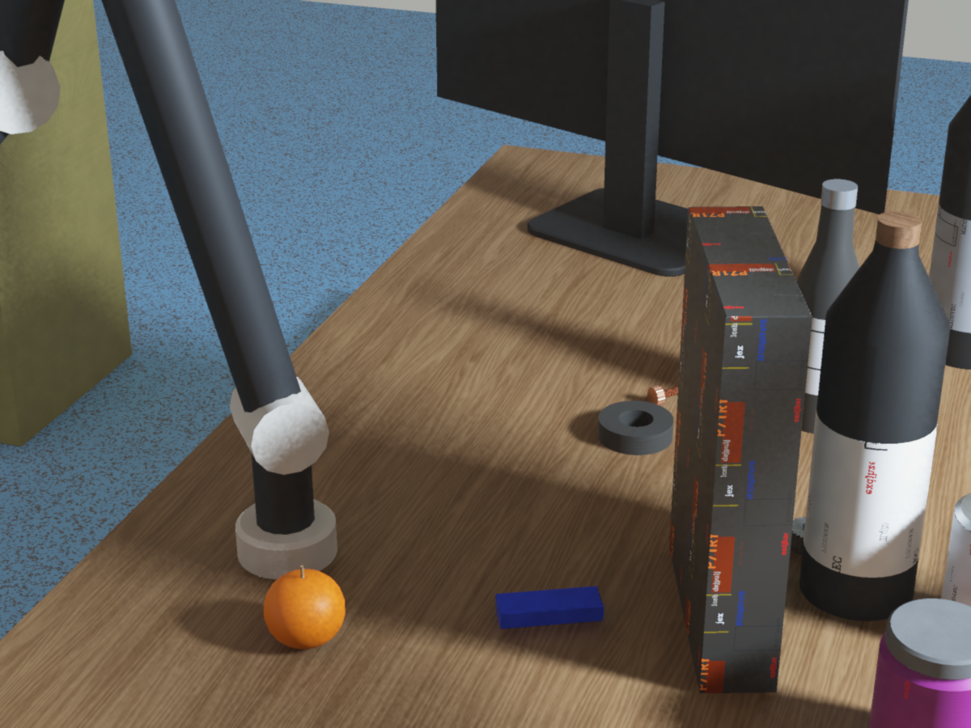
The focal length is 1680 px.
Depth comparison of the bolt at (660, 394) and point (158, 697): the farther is the bolt at (660, 394).
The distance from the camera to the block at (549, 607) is 127 centimeters.
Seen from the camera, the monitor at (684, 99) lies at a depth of 184 centimeters.
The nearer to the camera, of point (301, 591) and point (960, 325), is point (301, 591).
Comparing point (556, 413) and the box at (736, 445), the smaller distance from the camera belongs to the box at (736, 445).
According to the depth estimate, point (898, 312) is 117 centimeters from the camera.
